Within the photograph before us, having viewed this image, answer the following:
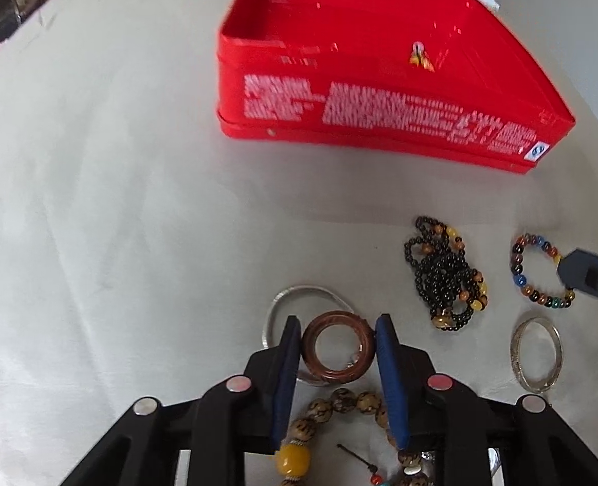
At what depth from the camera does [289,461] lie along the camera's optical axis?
10.7 centimetres

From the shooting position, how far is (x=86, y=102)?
18.3 centimetres

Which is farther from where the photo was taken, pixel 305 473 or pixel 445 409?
pixel 305 473

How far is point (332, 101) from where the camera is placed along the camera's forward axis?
156 millimetres

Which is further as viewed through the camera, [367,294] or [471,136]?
[471,136]

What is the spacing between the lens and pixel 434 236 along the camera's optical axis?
0.17 metres

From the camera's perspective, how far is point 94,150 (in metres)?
0.17

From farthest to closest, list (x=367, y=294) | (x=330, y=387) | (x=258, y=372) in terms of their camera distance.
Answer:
(x=367, y=294) > (x=330, y=387) > (x=258, y=372)

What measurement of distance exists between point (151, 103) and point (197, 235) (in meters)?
0.11

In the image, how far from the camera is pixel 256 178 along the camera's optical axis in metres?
0.17

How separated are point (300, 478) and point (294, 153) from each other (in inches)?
6.68

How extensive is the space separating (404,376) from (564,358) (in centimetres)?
16.7

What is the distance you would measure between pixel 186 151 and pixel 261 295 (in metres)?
0.10

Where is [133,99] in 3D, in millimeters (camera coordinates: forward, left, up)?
(186, 121, 101)

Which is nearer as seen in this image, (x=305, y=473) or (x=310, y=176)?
(x=305, y=473)

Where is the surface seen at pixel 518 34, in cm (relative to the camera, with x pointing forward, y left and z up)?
(41.7, -42.9, 43.3)

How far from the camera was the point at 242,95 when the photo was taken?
151mm

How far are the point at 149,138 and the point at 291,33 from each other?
16.7 centimetres

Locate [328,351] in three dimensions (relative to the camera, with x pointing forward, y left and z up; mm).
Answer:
(138, -13, -49)

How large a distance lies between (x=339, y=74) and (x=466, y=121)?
0.284 feet

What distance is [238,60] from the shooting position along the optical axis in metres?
0.13

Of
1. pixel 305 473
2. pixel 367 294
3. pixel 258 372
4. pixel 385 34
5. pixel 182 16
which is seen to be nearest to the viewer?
pixel 258 372

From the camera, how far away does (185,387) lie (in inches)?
4.81
